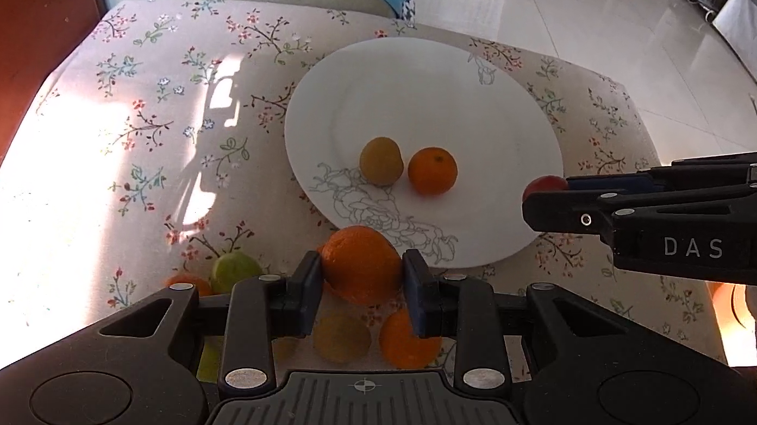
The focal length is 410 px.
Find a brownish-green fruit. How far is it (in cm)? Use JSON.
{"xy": [380, 161], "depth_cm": 24.9}
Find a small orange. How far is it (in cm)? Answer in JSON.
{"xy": [431, 171], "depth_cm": 24.8}
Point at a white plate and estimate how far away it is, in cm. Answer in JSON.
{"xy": [473, 112], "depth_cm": 31.4}
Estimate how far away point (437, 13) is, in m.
1.061
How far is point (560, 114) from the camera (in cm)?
34.3
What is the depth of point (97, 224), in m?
0.219
